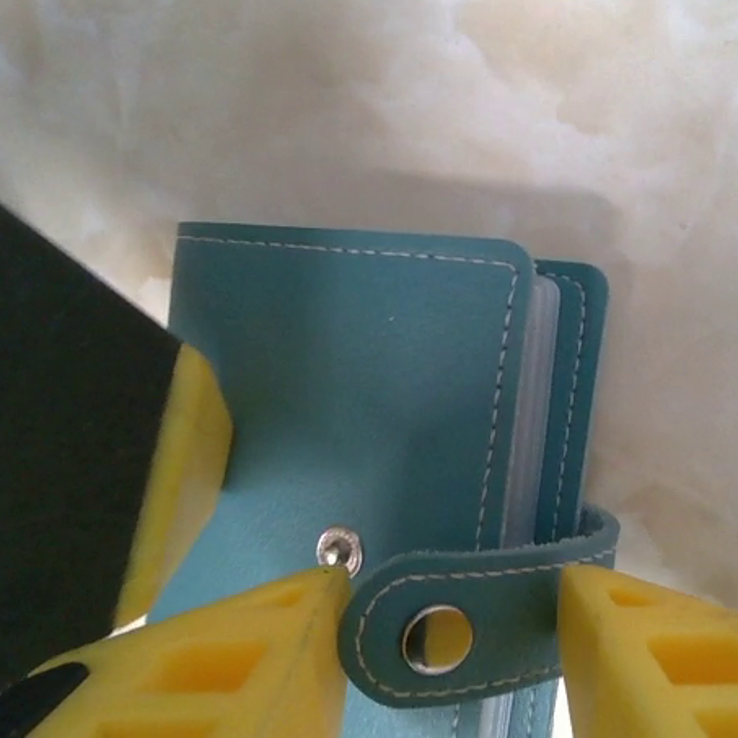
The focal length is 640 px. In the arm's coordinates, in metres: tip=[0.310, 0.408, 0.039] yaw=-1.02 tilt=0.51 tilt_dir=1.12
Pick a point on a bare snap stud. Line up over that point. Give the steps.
Bare snap stud: at (339, 548)
Spot straight below the gripper: (455, 596)
Offset right in the picture ≈ -0.020 m
Offset up in the picture ≈ 0.003 m
Picture right, in the arm's axes = (cos(yaw), sin(yaw)) = (cos(-1.02), sin(-1.02)) = (0.523, -0.852)
Picture up, in the arm's axes = (-sin(yaw), cos(yaw)) = (0.852, 0.523)
Move = offset right × picture right + offset up × picture up = -0.020 × (0.523, -0.852) + 0.003 × (0.852, 0.523) = (-0.008, 0.019) m
New position = tip + move = (0.310, 0.408) + (-0.008, 0.019) = (0.302, 0.427) m
Distance to move = √((-0.008)² + 0.019²) = 0.021 m
Lined up to begin with (within 0.02 m)? 0.021 ≥ 0.02, so no
